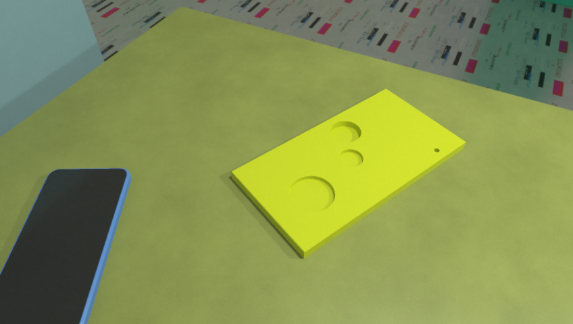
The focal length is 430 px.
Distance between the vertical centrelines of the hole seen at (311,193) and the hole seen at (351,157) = 52 mm
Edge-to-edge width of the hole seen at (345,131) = 28 mm
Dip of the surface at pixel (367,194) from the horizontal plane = 0 deg
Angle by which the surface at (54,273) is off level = 0 deg
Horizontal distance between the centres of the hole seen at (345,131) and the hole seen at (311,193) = 79 mm
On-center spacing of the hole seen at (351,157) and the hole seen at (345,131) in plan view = 33 mm
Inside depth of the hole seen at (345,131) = 7 mm
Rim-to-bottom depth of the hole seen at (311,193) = 4 mm
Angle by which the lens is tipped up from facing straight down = 43 deg
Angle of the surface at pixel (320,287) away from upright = 90 deg
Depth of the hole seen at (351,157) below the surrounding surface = 3 mm
